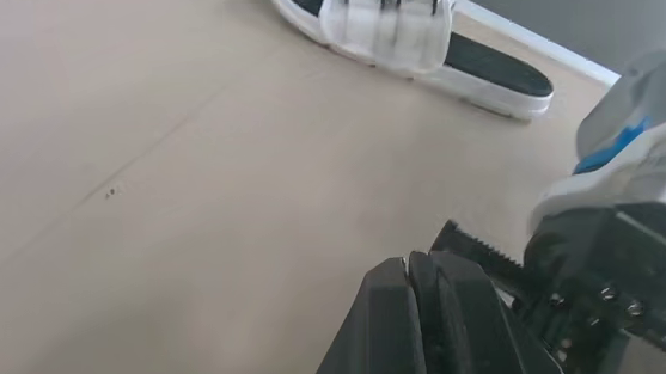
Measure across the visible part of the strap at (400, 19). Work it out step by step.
True size ~ 10.3 cm
Edge pixels: (322, 5), (450, 29)
Size in the image = sqrt((450 - 322)**2 + (29 - 5)**2) = 130 px
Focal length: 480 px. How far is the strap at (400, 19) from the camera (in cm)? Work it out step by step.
Distance from the camera = focal length * true size / size in the image = 480 * 10.3 / 130 = 38.0 cm
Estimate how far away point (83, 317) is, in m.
0.165
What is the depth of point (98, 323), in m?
0.166
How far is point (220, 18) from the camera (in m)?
0.359
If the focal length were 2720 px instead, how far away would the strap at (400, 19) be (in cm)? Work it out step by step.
Distance from the camera = focal length * true size / size in the image = 2720 * 10.3 / 130 = 215.5 cm
